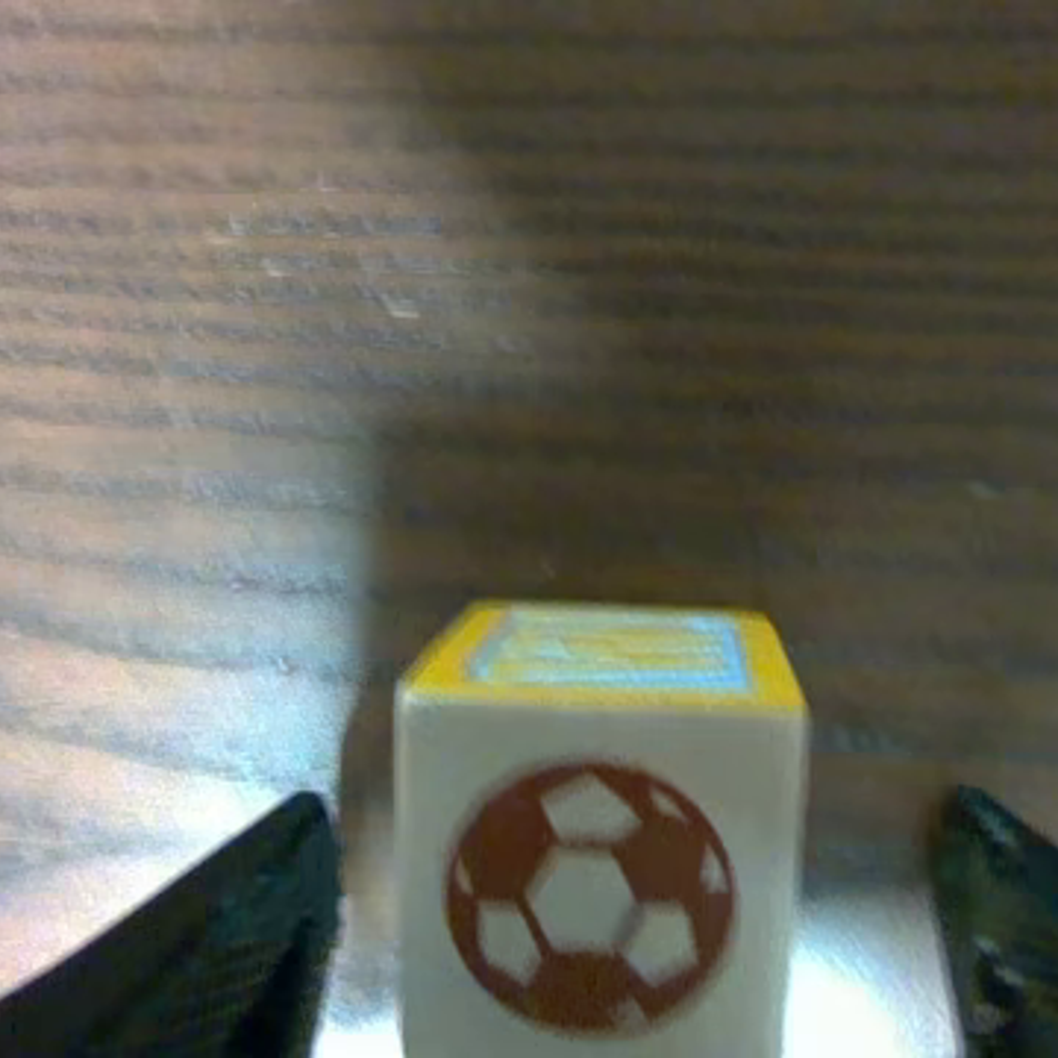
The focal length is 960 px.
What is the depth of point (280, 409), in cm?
9.7
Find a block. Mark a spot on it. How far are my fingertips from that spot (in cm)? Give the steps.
Where the fingertips would meet: at (618, 875), depth: about 9.5 cm
Block: at (601, 721), depth: about 6.8 cm
Forward = object depth - fingertip depth = 6.8 - 9.5 = -2.7 cm
Right of the fingertips: about -0.1 cm
Down from the fingertips: about -2.1 cm
Distance = sqrt(forward^2 + right^2 + down^2) = sqrt((-2.7)^2 + (-0.1)^2 + (-2.1)^2) = 3.4 cm
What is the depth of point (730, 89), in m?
0.09
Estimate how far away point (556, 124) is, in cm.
9.1
